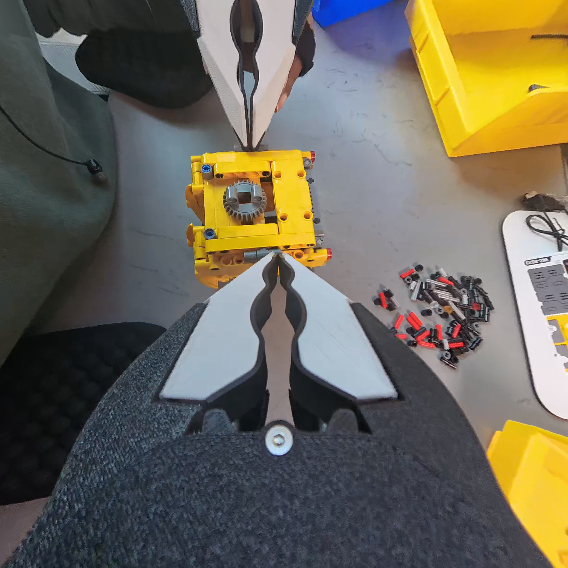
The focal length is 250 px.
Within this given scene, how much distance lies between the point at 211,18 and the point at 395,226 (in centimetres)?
24.1

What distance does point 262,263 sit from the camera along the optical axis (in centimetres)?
12.3

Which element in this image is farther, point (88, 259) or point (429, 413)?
point (88, 259)

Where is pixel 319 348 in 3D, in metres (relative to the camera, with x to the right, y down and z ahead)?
(0.011, 0.020, 0.078)

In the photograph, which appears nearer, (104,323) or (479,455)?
(479,455)

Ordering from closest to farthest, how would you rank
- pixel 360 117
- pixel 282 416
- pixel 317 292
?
pixel 317 292
pixel 282 416
pixel 360 117

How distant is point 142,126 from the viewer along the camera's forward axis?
0.286m

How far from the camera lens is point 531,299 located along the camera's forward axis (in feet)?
0.902

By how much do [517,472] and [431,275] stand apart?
175mm

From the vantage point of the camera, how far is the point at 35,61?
19.8 centimetres

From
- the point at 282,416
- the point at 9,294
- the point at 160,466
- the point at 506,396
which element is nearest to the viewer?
the point at 160,466

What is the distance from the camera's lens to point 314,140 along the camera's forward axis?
0.301m

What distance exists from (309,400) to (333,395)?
0.43 inches

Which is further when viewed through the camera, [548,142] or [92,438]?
[548,142]

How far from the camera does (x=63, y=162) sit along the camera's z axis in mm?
217

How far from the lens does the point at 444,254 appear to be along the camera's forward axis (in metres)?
0.283

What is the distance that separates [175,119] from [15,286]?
9.32 inches

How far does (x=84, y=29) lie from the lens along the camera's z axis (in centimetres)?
28.6

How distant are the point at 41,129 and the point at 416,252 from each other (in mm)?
369

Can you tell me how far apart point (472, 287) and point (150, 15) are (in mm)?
464

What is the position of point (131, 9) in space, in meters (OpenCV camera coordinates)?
(-0.165, -0.298, 0.262)

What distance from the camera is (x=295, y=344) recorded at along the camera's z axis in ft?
0.259

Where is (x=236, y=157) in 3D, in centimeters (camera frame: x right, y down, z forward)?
(-3.3, -8.8, 17.1)
